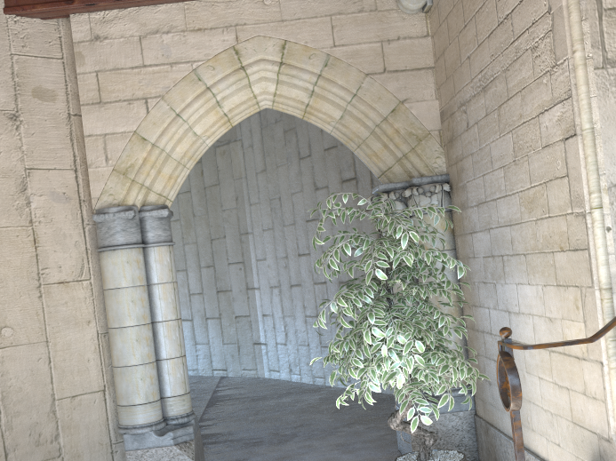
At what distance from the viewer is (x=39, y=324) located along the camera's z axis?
447 cm

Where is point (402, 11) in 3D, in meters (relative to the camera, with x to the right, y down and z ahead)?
(0.56, -1.30, 4.82)

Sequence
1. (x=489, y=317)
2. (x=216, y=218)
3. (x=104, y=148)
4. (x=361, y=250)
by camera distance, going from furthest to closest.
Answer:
(x=216, y=218) > (x=104, y=148) > (x=489, y=317) > (x=361, y=250)

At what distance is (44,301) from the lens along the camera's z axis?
451cm

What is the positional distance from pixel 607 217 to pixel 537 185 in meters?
0.53

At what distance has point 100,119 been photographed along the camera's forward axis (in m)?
4.69

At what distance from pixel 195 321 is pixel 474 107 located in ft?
23.2

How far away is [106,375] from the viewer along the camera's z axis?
473cm

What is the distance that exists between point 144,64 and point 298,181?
3.95 metres

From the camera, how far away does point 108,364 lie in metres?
4.75

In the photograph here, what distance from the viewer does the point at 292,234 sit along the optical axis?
8.72m

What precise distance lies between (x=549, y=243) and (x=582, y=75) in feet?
2.35

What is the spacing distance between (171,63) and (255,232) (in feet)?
15.9

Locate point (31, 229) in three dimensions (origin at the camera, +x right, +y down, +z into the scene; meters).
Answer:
(-1.60, -0.01, 4.51)

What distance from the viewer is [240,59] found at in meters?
4.75

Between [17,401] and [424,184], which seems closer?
[17,401]

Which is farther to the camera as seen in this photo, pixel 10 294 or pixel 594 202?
pixel 10 294

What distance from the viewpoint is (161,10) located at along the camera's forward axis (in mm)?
4738

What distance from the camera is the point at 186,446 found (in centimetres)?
459

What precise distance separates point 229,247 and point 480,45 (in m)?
6.40

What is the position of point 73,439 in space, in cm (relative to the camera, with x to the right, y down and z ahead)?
(-138, 123, 453)

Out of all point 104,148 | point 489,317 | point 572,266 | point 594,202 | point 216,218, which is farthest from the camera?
point 216,218

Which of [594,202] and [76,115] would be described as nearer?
[594,202]
